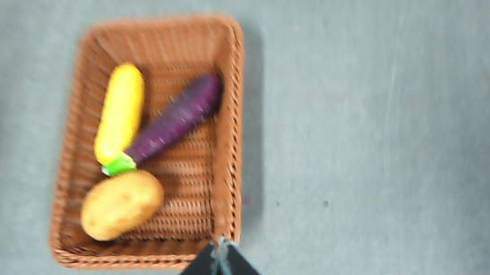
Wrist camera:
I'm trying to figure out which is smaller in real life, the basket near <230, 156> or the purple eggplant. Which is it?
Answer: the purple eggplant
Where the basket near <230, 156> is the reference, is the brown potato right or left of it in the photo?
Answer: left
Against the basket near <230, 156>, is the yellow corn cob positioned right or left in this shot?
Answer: left
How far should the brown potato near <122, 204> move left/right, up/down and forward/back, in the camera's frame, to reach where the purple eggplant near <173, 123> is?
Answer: 4.6 cm right, then 8.6 cm up, then 4.0 cm forward
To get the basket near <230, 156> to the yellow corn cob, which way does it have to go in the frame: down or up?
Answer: up
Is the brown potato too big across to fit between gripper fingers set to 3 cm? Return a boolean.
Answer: true
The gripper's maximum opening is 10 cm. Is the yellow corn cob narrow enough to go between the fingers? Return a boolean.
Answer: true
